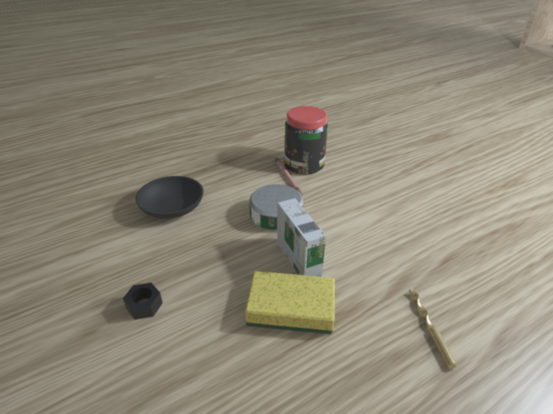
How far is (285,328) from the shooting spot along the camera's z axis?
0.482 metres

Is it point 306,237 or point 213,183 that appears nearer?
point 306,237

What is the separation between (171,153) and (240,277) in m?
0.371

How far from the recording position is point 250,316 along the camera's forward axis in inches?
18.74

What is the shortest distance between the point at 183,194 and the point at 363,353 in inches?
15.51

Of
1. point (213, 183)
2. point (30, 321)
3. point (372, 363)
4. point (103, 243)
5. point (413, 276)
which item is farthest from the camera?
point (213, 183)

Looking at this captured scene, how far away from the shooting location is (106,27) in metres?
1.615

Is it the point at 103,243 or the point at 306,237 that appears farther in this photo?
the point at 103,243

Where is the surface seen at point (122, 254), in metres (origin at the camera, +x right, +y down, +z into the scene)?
(-0.219, 0.069, 0.586)

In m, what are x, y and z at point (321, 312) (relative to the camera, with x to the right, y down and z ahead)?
(0.052, 0.122, 0.471)

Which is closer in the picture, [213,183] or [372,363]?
[372,363]

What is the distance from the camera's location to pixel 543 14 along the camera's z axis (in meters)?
1.348

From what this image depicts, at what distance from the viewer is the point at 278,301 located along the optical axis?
48.5cm

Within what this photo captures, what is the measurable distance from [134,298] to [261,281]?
0.522ft

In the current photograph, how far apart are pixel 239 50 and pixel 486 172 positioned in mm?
931

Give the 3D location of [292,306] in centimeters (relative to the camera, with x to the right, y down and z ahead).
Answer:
(1.9, 11.6, 47.9)

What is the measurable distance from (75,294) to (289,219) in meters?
0.291

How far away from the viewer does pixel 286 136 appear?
0.731 metres

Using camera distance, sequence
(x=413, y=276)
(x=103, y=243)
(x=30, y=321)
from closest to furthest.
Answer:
(x=30, y=321) → (x=413, y=276) → (x=103, y=243)

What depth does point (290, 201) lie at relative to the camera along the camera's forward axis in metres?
0.565

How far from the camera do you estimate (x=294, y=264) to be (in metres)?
0.558

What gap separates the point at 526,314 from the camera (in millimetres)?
503

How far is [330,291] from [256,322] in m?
0.097
